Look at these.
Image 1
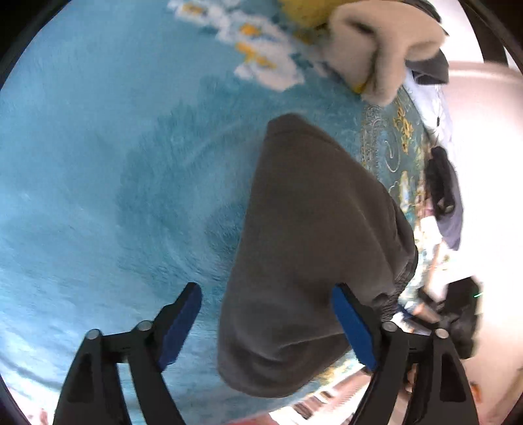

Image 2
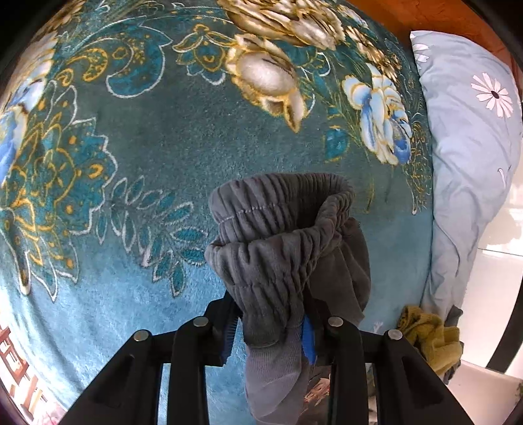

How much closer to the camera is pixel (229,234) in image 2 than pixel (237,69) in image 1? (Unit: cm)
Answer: 4.5
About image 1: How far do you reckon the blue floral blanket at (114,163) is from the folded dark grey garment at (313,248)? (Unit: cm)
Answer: 15.2
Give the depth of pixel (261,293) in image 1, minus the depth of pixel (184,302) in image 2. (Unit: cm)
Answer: -2.4
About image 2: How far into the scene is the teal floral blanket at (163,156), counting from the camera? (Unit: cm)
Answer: 13.9
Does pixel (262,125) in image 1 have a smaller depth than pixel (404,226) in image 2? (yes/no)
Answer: Yes
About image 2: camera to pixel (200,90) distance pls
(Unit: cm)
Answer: 14.5
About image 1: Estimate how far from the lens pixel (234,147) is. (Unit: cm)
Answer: 15.5
